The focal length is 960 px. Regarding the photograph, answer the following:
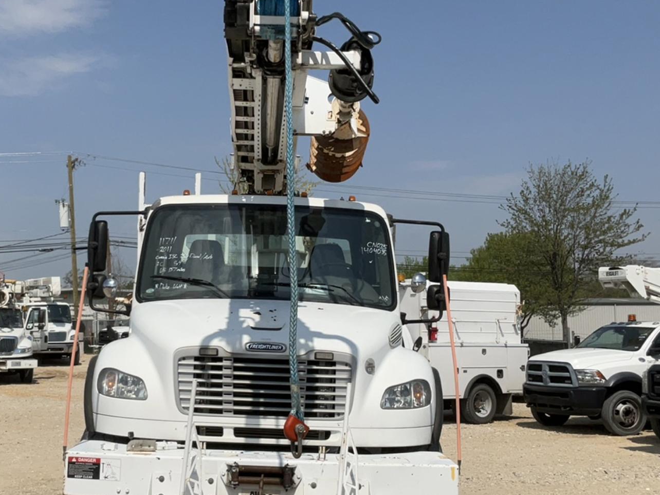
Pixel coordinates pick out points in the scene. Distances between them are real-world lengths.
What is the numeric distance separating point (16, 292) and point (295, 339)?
2529 centimetres

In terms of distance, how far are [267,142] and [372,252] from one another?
4.12 ft

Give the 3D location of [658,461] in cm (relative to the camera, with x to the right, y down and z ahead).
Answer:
(426, 279, 1288)

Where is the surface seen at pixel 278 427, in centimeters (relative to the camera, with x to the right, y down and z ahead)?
(-31, 109, 583)

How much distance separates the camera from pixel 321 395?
5.94 m

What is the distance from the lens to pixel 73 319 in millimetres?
39318

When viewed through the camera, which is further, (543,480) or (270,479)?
(543,480)

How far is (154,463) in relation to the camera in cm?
546

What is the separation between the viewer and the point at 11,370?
89.8ft

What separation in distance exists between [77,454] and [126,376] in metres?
0.63

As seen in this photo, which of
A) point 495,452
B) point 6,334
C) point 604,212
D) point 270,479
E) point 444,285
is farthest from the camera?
point 604,212

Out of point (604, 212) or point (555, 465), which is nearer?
point (555, 465)

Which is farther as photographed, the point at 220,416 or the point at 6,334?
the point at 6,334

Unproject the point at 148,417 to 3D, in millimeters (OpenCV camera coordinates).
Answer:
(-1115, 1045, 5852)

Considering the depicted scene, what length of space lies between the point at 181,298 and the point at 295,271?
5.47 feet

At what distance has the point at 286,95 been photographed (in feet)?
19.2

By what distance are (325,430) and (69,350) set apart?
113 ft

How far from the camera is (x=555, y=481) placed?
1091 cm

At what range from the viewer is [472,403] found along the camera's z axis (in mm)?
17556

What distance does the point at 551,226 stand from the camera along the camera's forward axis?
34.3 meters

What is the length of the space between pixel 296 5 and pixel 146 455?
293 centimetres

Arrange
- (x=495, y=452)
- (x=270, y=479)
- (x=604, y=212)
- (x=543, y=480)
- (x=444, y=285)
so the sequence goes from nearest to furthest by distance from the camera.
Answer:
(x=270, y=479) → (x=444, y=285) → (x=543, y=480) → (x=495, y=452) → (x=604, y=212)

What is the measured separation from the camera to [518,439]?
603 inches
